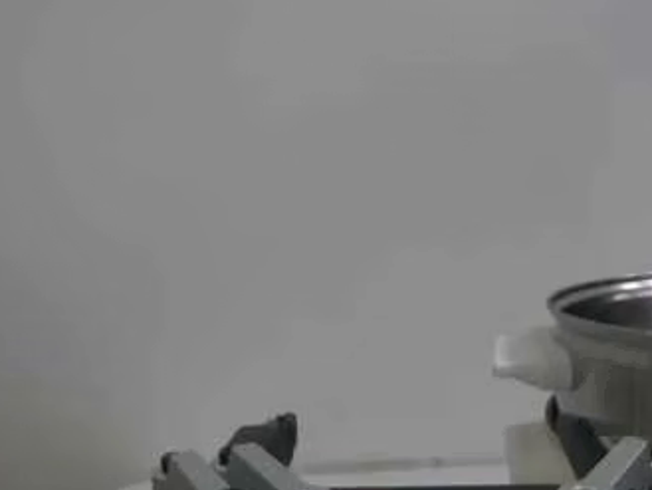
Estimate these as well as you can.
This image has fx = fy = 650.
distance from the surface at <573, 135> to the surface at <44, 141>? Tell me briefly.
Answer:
approx 56.6 cm
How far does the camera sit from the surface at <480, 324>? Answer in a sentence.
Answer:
It's about 69.3 cm away.
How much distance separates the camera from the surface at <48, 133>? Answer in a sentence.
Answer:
It's about 73.9 cm away.
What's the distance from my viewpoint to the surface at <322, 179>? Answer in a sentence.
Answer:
Its depth is about 70.3 cm.
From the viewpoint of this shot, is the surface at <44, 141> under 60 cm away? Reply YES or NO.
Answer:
NO
